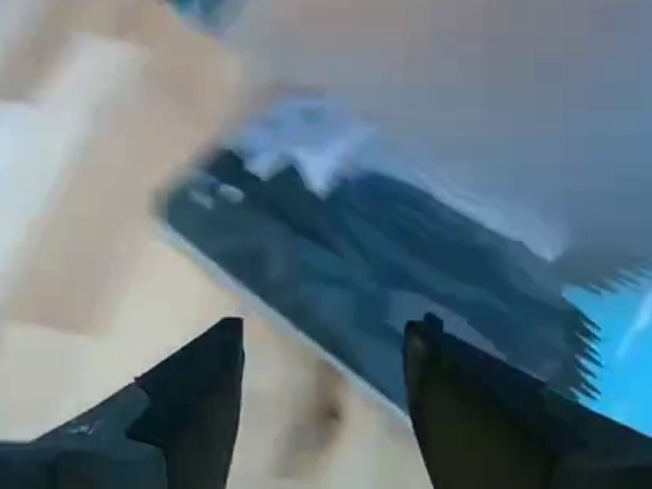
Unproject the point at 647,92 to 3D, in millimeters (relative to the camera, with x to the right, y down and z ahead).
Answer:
(141, -67, 248)

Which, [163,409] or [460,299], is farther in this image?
[460,299]

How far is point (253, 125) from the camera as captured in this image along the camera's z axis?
9.58 inches

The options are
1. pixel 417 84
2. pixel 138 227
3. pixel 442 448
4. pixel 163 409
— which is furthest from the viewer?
pixel 417 84

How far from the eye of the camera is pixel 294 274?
7.92 inches

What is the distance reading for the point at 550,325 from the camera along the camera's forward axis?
189 millimetres

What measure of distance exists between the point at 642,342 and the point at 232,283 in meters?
0.143

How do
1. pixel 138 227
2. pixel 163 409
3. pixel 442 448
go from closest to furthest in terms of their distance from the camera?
pixel 163 409 → pixel 442 448 → pixel 138 227

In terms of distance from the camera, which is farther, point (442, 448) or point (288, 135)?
point (288, 135)

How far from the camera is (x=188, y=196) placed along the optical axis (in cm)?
22.2

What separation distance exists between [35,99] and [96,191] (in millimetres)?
76

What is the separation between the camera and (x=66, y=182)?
0.229 meters

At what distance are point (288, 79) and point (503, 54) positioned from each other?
0.341 feet

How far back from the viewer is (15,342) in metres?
0.188

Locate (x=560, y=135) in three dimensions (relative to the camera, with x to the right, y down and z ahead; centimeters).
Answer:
(9.9, -4.6, 23.5)

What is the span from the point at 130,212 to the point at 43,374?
0.242ft

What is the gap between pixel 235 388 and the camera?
0.251 feet

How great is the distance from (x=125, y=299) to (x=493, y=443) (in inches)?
6.35

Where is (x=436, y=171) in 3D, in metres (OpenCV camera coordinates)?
(0.045, -0.030, 0.226)

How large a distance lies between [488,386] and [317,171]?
0.163 metres

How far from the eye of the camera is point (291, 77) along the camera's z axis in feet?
0.851

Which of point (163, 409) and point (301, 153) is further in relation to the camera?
point (301, 153)

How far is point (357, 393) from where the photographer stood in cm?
17.7
